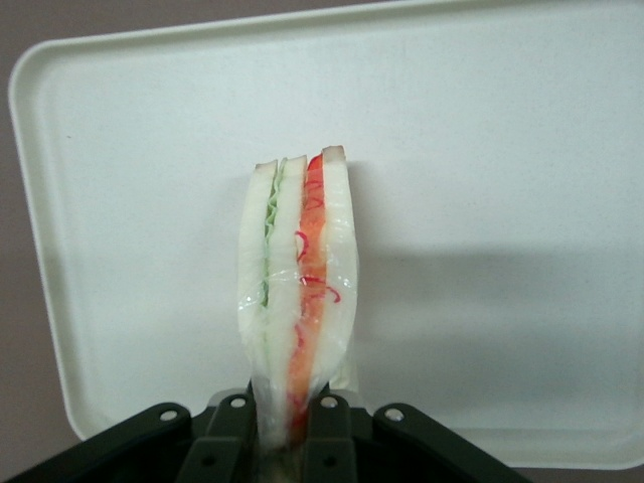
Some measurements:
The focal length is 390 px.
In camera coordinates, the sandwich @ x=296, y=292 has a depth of 0.139 m.
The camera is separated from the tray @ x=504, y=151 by 0.219 m.
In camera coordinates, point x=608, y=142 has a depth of 0.213 m.
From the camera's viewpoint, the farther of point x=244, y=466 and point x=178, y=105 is point x=178, y=105.
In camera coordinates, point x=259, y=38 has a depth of 0.224 m.
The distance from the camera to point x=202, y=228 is 0.246 m.
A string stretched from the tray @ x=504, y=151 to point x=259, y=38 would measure 0.154 m.
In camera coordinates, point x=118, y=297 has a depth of 0.260 m.
